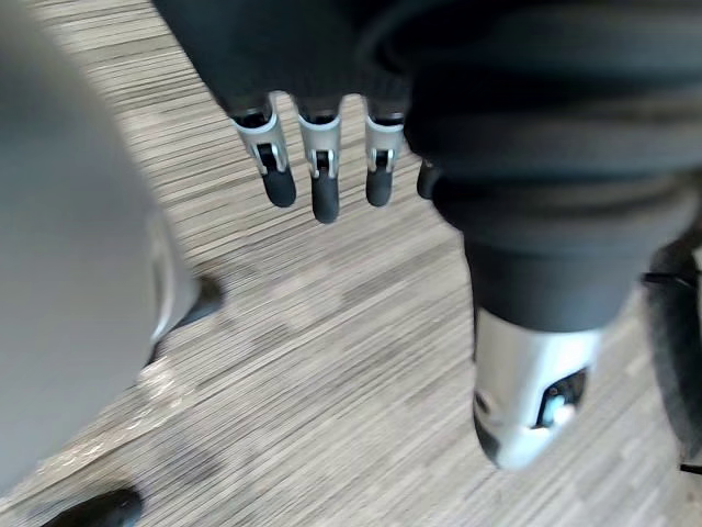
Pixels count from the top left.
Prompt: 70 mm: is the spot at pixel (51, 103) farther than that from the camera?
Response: Yes.

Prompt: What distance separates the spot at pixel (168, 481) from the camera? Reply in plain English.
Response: I'd estimate 488 mm.

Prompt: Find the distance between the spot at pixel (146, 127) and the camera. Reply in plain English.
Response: Around 495 mm.

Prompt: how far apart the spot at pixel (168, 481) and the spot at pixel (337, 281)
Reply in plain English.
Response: The distance is about 396 mm.

